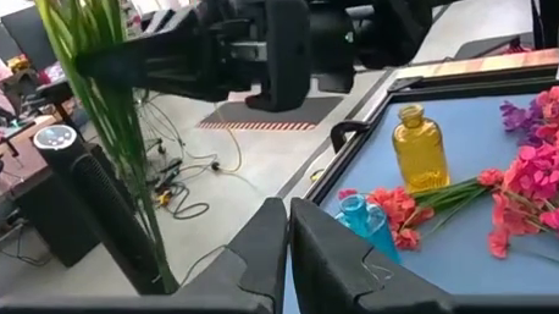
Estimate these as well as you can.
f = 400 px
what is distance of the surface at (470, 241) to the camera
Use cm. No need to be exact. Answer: 48
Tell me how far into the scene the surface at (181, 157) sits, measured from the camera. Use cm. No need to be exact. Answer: 335
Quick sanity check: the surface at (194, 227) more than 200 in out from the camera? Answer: No
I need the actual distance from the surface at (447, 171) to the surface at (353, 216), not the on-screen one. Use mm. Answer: 208
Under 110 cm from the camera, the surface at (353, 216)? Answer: Yes
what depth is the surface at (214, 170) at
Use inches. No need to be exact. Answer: 115
